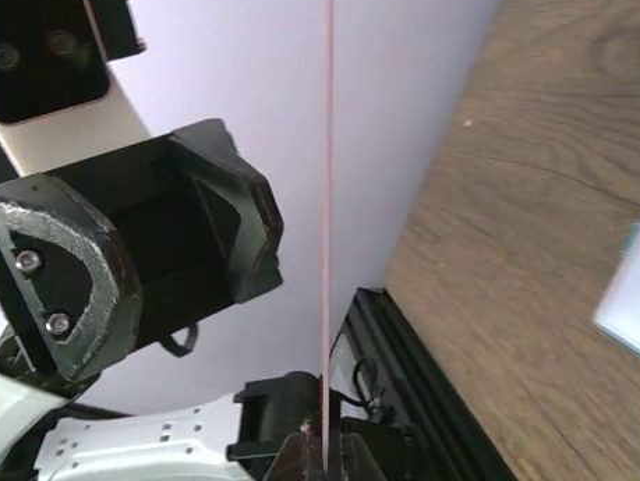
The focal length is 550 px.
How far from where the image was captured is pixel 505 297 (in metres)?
0.415

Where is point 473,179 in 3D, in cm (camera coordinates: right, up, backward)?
(14.7, 5.8, -52.6)

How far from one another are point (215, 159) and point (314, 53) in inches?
20.81

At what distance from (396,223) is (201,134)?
55.8cm

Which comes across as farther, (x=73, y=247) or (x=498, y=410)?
(x=498, y=410)

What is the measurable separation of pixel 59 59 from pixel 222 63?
0.479m

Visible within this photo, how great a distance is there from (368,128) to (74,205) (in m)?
0.573

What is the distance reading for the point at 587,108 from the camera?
1.291 ft

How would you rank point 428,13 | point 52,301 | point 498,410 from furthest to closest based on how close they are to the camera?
point 428,13, point 498,410, point 52,301

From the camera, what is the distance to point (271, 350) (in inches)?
30.17

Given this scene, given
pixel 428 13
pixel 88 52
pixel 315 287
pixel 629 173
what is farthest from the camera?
pixel 315 287

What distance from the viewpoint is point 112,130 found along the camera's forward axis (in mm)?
201

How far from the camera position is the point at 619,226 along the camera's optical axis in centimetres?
32.7

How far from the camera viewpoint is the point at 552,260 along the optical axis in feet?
1.233

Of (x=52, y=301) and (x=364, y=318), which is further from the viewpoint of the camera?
(x=364, y=318)

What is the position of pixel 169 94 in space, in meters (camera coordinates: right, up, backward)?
(-0.176, 0.170, -0.640)

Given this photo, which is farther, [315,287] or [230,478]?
[315,287]

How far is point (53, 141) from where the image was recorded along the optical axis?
0.624 feet

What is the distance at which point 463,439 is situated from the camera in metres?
0.405

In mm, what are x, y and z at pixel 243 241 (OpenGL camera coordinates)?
(-23, -1, -161)

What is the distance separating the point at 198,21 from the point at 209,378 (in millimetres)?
468

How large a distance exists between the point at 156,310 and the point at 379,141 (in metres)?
0.533

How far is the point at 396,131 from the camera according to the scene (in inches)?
27.02
